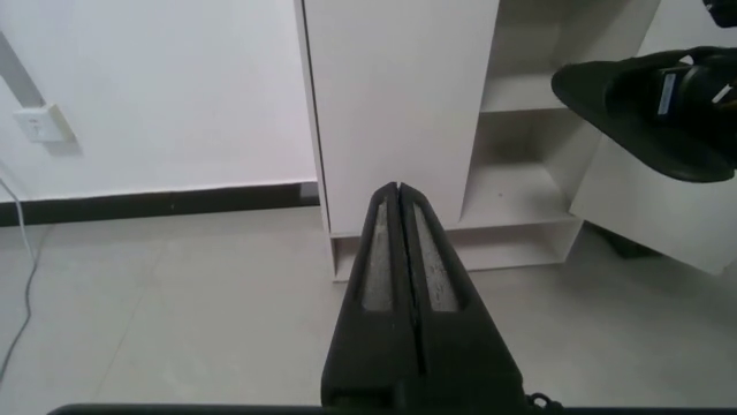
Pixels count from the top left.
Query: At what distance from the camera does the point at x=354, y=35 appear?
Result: 40cm
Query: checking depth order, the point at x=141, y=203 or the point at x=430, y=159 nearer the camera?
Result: the point at x=430, y=159
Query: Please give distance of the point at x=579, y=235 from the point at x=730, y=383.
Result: 31cm
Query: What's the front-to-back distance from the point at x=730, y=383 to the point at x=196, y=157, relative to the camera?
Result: 19cm
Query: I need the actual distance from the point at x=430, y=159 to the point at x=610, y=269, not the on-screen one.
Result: 45cm
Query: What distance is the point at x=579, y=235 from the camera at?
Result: 74cm
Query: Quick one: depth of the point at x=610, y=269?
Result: 69cm
